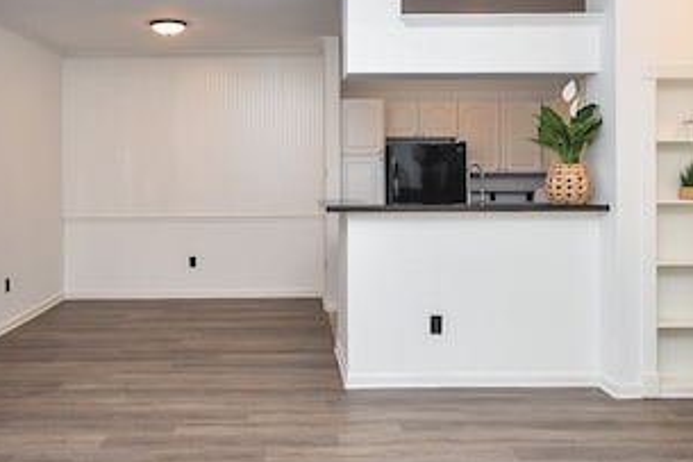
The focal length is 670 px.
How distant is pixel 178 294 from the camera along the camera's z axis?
683 cm

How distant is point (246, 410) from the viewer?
3.63 m

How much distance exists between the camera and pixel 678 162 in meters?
3.94

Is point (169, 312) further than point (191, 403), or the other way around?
point (169, 312)

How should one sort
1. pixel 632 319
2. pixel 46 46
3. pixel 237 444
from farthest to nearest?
pixel 46 46 → pixel 632 319 → pixel 237 444

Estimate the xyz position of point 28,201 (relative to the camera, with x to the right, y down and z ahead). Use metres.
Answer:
(-2.80, -0.27, 5.75)

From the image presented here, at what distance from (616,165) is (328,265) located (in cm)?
306

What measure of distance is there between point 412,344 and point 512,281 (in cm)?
70

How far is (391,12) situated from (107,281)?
433cm

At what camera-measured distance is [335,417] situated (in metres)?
3.56

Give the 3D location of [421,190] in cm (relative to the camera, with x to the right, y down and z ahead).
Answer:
(67, -39, 609)

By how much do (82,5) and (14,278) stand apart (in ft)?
7.87

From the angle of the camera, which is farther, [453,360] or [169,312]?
[169,312]

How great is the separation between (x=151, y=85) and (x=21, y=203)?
179 centimetres

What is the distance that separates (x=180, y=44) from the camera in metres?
6.14

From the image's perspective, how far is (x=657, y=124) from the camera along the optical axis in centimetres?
385

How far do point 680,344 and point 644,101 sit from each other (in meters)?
1.41

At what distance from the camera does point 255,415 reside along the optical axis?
3569mm

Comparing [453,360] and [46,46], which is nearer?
[453,360]

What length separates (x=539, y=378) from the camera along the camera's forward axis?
410 centimetres

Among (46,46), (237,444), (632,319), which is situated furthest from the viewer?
(46,46)

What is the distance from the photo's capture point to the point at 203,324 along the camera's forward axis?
18.6 ft

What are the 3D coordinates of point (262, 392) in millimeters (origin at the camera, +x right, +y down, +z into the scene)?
(-489, 907, 3933)
